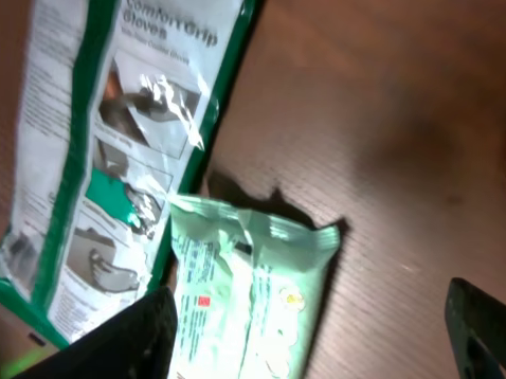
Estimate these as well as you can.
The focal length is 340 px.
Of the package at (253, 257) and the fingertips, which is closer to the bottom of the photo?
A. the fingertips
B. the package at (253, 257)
A

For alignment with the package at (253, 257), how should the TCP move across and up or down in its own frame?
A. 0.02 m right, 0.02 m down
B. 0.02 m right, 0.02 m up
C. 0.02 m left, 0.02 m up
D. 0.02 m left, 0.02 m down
D

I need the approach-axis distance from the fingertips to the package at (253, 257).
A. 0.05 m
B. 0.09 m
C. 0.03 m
A

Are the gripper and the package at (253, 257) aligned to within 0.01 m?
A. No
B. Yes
A

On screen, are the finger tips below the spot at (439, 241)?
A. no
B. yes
B

